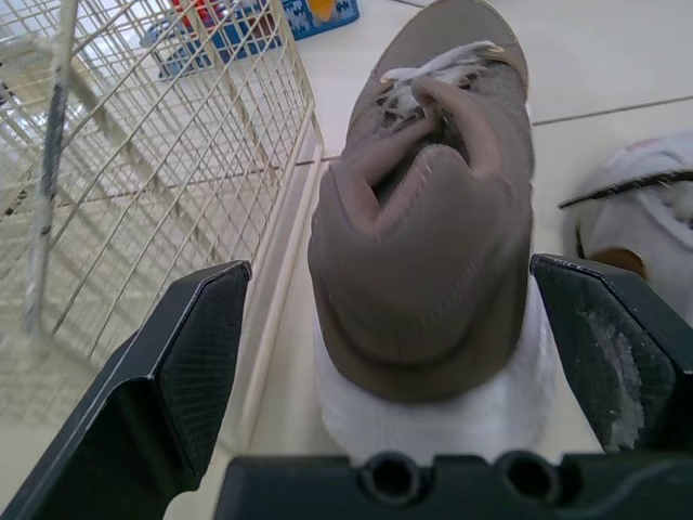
> I'm trying to tell which is farther from the camera, the point at (487, 382) or the point at (628, 277). Reply in plain English.
When the point at (487, 382) and the point at (628, 277) are compared by camera distance, the farther is the point at (487, 382).
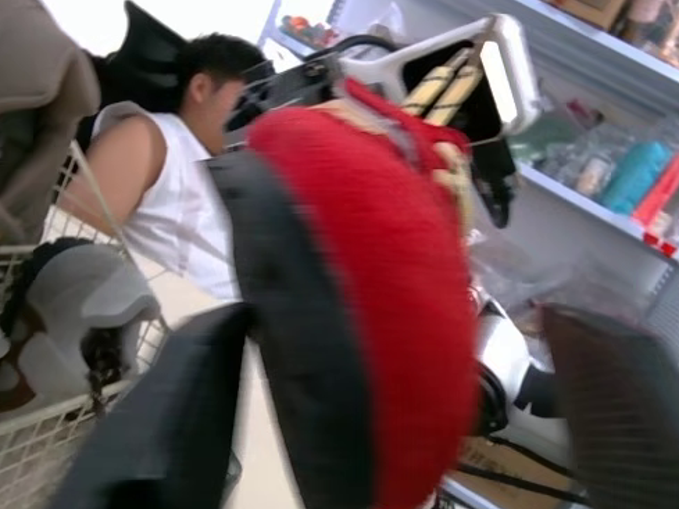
> I'm trying to tell which is farther from the camera, the point at (32, 380) or the point at (403, 326). Reply in plain English.
When the point at (32, 380) and the point at (403, 326) are compared by camera distance, the farther is the point at (32, 380).
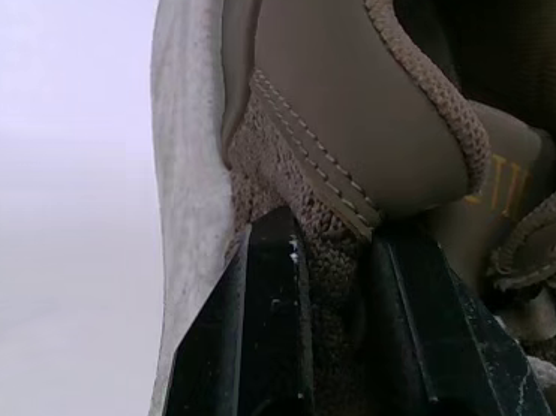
> I'm trying to tell which is farther from the camera, the point at (246, 276) or the point at (505, 294). Reply in plain English.
When the point at (246, 276) and the point at (505, 294) are compared by camera distance, the farther is the point at (505, 294).
